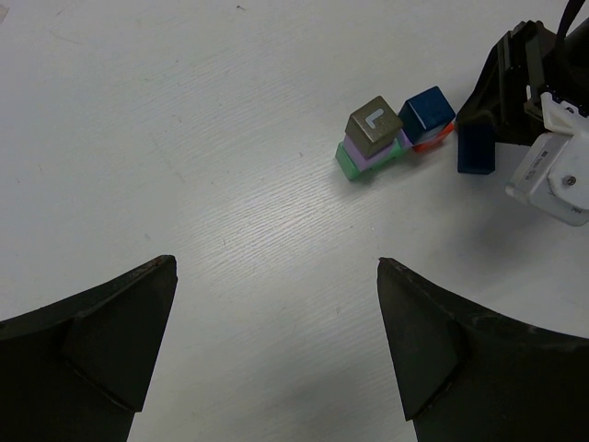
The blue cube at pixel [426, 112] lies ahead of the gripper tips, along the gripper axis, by 16 cm.
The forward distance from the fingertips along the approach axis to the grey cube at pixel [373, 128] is 14 cm.
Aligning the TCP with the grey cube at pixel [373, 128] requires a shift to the right.
